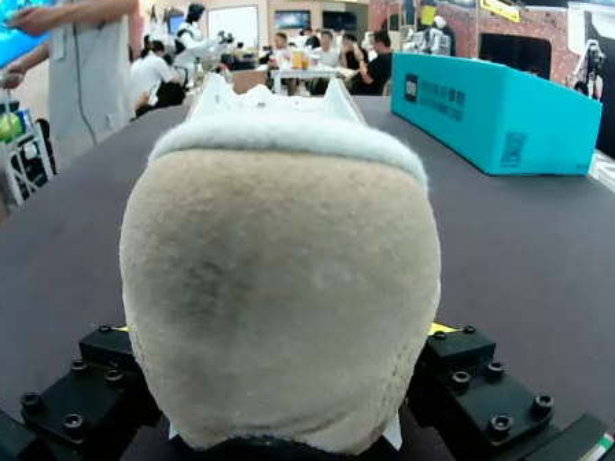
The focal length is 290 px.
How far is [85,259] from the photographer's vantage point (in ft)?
0.606

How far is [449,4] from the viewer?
387.3 cm

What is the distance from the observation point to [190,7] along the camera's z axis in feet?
7.111

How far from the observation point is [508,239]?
20.8 centimetres

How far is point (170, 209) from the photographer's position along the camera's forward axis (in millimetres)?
47

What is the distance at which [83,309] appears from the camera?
5.68 inches

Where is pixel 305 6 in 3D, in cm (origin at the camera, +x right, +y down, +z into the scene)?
(4.0, -486.3, 492.2)

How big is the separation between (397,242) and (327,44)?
3772mm

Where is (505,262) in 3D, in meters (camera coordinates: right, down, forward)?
(0.153, 0.028, 0.185)

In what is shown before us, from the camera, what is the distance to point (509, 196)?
0.885 feet

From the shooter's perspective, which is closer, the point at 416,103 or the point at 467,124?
the point at 467,124

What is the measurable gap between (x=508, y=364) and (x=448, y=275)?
0.078m

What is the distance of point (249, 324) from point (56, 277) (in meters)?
0.219

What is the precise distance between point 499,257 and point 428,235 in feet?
0.607

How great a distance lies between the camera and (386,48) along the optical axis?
238.4 centimetres

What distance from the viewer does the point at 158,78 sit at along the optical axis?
209.2 cm

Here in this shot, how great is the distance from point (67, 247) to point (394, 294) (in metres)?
0.272

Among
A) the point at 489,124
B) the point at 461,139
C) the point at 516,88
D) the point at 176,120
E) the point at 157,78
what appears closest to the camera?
the point at 516,88

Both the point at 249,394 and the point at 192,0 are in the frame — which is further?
the point at 192,0

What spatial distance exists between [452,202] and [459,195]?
0.020m

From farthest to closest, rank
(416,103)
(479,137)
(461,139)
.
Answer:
(416,103) > (461,139) > (479,137)

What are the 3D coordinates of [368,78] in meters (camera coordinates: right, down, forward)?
(0.644, -1.523, 2.606)

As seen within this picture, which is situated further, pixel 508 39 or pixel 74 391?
pixel 508 39
